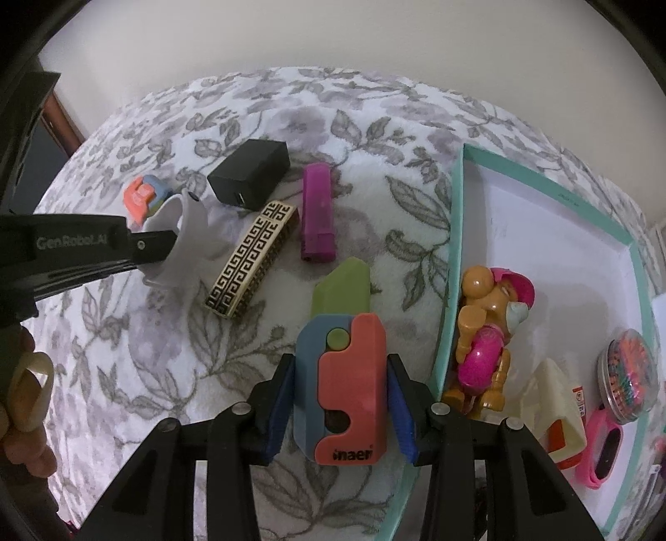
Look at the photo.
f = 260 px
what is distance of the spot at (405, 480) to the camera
0.095 m, roughly.
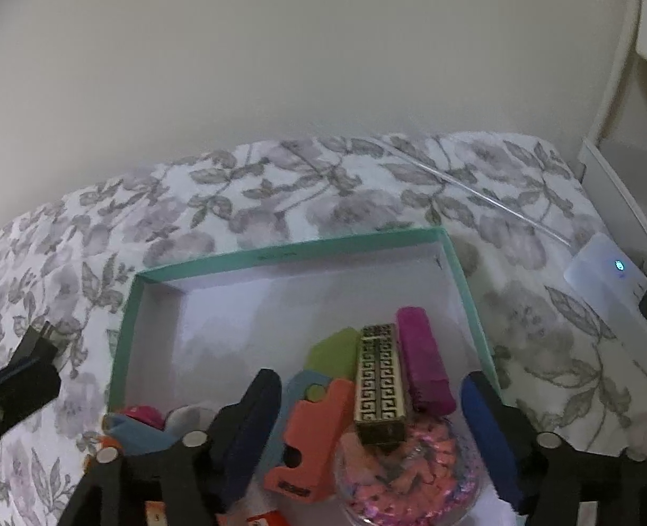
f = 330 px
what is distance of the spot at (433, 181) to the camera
0.278 m, roughly.
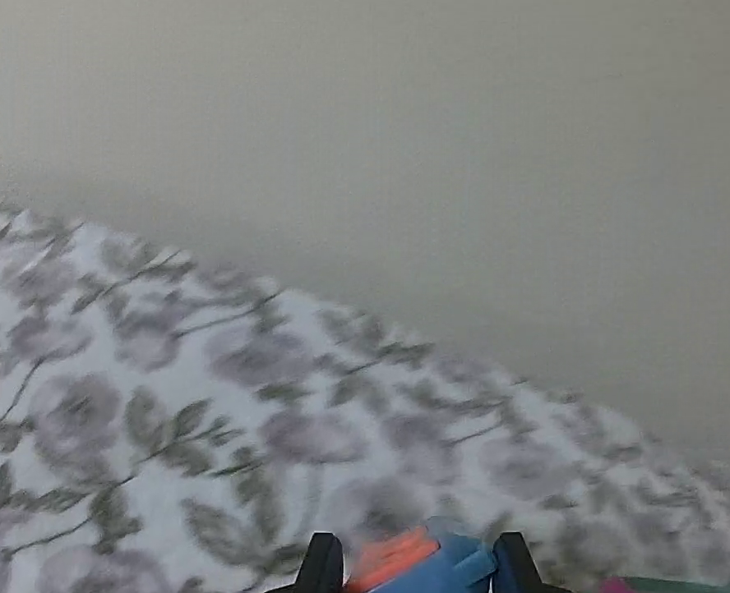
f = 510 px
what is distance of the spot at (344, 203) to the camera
0.400 m, roughly.
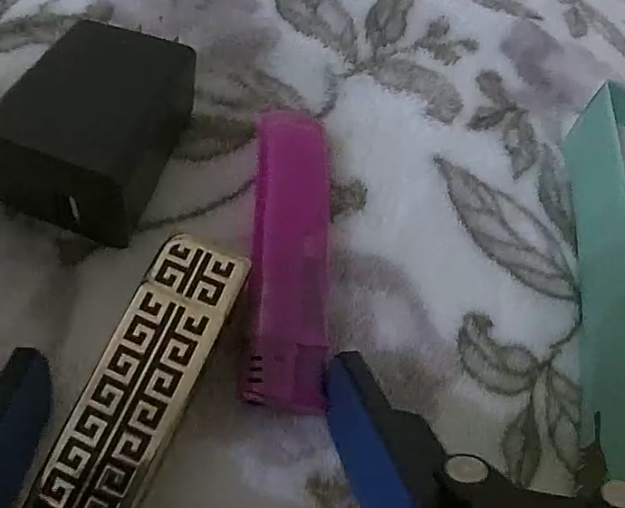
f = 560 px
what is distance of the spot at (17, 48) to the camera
0.155 m, roughly.
